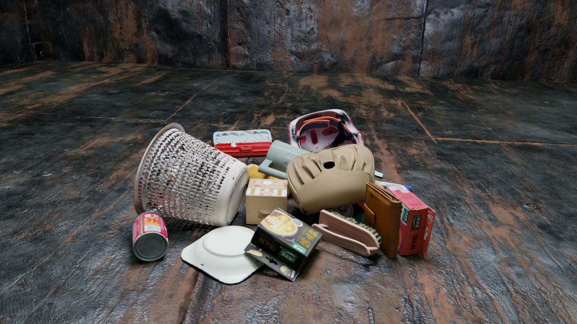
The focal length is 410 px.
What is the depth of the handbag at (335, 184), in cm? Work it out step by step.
Edges: (289, 188), (374, 168)
Physical size ~ 19.9 cm
Apparent size = sqrt((374 - 289)**2 + (188 - 168)**2) = 87 px
Distance = focal length * physical size / apparent size = 410 * 19.9 / 87 = 93.8 cm
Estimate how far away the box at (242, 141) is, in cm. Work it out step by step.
Edges: (214, 144), (271, 142)
Physical size ~ 19.6 cm
Apparent size = sqrt((271 - 214)**2 + (144 - 142)**2) = 57 px
Distance = focal length * physical size / apparent size = 410 * 19.6 / 57 = 141.0 cm
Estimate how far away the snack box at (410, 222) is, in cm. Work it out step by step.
Edges: (409, 189), (421, 257)
Physical size ~ 14.3 cm
Apparent size = sqrt((421 - 409)**2 + (257 - 189)**2) = 69 px
Distance = focal length * physical size / apparent size = 410 * 14.3 / 69 = 85.0 cm
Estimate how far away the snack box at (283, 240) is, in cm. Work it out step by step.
Edges: (257, 225), (308, 256)
Physical size ~ 11.8 cm
Apparent size = sqrt((308 - 257)**2 + (256 - 225)**2) = 60 px
Distance = focal length * physical size / apparent size = 410 * 11.8 / 60 = 80.6 cm
